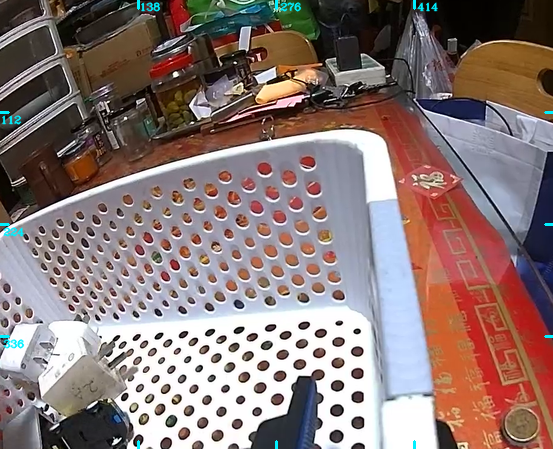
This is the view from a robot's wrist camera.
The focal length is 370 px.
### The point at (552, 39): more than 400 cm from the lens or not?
no

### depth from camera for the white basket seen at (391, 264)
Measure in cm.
Around 9.9 cm.

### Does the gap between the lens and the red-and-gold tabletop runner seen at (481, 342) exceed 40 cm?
no

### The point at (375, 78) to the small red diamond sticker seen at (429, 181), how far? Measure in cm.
Roughly 37.7 cm.

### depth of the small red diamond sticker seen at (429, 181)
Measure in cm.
36.7 cm or so.

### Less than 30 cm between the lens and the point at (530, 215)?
no

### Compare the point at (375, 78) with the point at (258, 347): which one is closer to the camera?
The point at (258, 347) is nearer the lens.

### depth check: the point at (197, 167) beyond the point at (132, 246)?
no

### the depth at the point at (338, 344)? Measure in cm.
Its depth is about 22.3 cm.

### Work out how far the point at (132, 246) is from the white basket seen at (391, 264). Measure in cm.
Straight line: 19.8 cm.

